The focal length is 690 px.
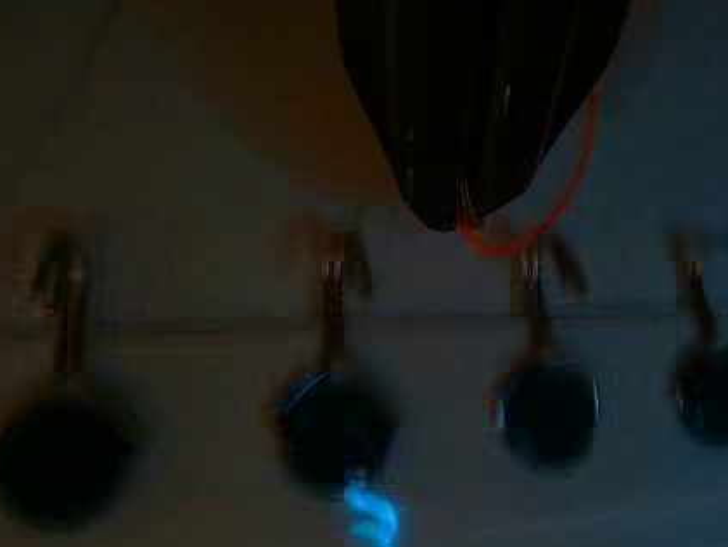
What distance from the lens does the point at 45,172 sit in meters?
0.111

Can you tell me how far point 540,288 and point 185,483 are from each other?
7.3 cm

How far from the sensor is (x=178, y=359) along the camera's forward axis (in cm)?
11.1

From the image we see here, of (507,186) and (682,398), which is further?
(682,398)

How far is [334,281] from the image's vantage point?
119 millimetres

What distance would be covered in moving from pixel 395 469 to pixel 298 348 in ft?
0.088

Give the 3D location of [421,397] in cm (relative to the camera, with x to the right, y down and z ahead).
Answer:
(1.0, 2.2, 12.0)

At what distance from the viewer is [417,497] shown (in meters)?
0.117

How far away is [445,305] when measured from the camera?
12.5cm

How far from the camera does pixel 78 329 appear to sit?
108 mm

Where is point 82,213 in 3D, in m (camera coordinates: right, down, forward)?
(-0.045, -0.009, 0.111)

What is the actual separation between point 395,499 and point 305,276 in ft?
0.135

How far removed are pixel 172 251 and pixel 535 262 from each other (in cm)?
6.7

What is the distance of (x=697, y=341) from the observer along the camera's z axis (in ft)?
0.468

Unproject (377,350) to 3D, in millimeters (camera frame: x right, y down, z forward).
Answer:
(3, 14, 119)

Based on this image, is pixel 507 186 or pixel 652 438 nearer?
pixel 507 186

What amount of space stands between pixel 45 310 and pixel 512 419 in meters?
0.081

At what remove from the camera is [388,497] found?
11.5cm

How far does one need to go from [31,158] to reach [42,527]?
0.056m

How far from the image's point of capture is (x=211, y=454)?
10.9 cm
